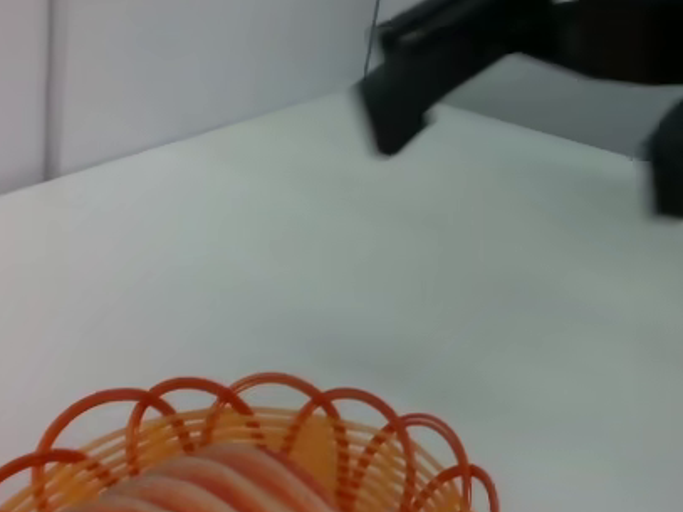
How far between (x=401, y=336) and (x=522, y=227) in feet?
0.612

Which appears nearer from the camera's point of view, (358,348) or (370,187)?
(358,348)

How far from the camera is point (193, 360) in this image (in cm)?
44.3

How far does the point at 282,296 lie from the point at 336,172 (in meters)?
0.197

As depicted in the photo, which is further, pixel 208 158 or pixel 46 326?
pixel 208 158

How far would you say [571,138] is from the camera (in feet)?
2.939

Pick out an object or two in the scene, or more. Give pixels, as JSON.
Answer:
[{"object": "basket", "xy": [433, 479]}]

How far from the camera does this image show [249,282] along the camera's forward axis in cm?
51.7

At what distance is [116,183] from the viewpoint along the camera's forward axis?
2.005 feet

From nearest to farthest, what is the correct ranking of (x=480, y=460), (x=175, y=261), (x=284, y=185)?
(x=480, y=460)
(x=175, y=261)
(x=284, y=185)

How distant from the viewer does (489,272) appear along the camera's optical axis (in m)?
0.573

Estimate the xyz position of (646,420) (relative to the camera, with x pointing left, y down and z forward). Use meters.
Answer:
(-0.136, 0.074, 0.453)

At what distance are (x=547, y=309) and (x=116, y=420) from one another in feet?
0.809

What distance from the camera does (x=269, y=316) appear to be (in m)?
0.487

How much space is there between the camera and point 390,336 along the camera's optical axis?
487mm

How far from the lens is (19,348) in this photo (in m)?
0.433

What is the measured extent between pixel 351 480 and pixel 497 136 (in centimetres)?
52.2

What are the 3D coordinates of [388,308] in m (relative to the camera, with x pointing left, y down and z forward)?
(-0.024, 0.026, 0.515)
